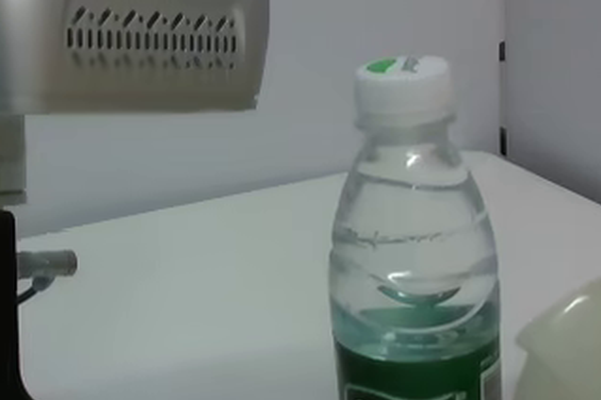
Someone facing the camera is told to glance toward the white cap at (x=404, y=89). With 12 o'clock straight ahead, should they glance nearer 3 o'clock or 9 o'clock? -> 9 o'clock
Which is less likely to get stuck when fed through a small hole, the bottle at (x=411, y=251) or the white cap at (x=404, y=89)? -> The white cap
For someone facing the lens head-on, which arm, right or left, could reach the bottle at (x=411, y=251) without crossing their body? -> Left
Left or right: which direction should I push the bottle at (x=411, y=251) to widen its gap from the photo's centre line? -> Right
